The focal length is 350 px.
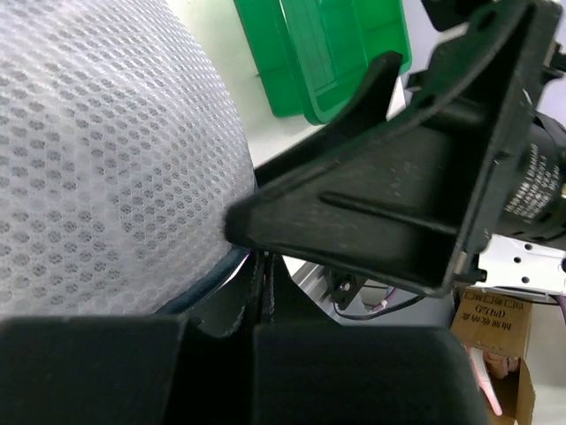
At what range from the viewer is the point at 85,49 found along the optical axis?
0.095m

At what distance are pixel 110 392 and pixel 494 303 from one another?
0.912 meters

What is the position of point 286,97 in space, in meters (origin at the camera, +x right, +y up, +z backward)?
(0.004, 0.114, -0.337)

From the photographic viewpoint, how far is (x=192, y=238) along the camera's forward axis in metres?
0.107

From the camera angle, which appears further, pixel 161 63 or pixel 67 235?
pixel 161 63

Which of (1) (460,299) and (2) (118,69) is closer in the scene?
(2) (118,69)

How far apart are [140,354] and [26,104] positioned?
80 millimetres

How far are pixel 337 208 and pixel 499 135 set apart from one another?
0.057 metres

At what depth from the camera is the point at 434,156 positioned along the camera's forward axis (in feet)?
0.400

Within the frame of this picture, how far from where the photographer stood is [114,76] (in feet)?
0.321

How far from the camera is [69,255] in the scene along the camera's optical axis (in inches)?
3.32

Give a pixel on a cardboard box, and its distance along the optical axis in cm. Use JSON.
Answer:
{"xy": [488, 312], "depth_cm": 76.1}

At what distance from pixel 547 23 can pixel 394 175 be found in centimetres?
6.4

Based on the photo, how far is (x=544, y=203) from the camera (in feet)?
0.484

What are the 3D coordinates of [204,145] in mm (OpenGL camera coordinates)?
(-26, 23, -117)

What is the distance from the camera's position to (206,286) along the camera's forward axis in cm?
11.5

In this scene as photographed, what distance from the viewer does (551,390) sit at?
2.124 feet
